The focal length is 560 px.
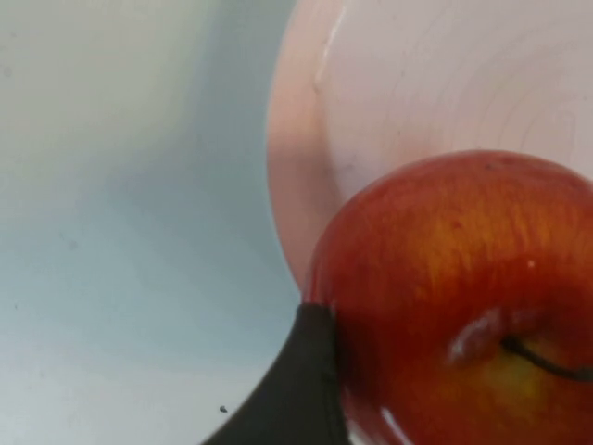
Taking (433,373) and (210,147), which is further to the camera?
(210,147)

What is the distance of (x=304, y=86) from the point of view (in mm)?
177

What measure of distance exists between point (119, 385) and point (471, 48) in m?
0.18

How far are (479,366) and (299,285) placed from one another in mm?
102

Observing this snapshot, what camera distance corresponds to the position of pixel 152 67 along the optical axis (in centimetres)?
18.8

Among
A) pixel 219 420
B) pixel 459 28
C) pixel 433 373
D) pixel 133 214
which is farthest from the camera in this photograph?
pixel 219 420

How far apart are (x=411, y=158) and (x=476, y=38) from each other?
0.04 m

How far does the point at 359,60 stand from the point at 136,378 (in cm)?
14.6

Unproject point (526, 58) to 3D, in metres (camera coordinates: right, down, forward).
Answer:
(0.073, -0.055, 0.178)

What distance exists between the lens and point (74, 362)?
0.729 ft

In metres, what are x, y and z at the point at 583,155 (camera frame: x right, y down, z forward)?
(0.095, -0.026, 0.185)

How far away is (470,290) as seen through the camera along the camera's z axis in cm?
10.1

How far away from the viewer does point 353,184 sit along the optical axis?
0.630ft

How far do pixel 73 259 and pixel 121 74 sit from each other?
0.07 metres

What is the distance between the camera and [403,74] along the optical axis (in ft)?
0.59

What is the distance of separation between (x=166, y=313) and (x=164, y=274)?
1.6cm

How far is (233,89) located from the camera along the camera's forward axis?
0.19m

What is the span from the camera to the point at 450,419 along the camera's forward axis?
0.10 m

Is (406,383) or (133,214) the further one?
(133,214)

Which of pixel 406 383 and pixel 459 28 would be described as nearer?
pixel 406 383

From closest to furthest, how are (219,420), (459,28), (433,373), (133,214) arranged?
1. (433,373)
2. (459,28)
3. (133,214)
4. (219,420)

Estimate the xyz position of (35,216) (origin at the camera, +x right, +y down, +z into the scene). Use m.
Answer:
(-0.093, -0.007, 0.205)

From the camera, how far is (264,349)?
216 mm
